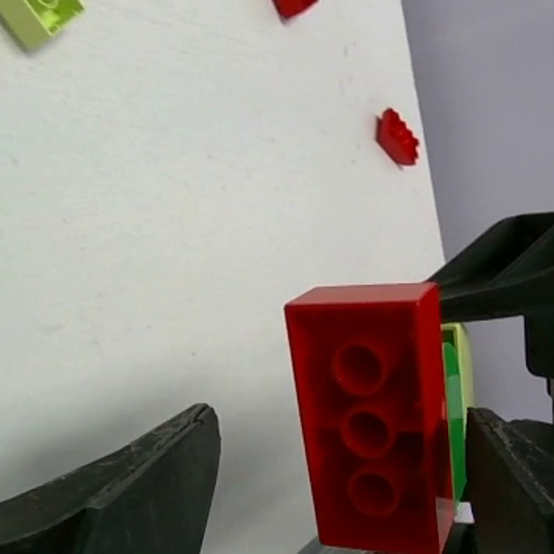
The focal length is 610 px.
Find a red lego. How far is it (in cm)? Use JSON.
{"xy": [364, 341], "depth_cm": 13.6}
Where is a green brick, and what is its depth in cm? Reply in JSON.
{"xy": [36, 3], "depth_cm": 29.0}
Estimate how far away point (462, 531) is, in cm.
59.5
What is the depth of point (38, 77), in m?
0.31
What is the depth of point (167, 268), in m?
0.38
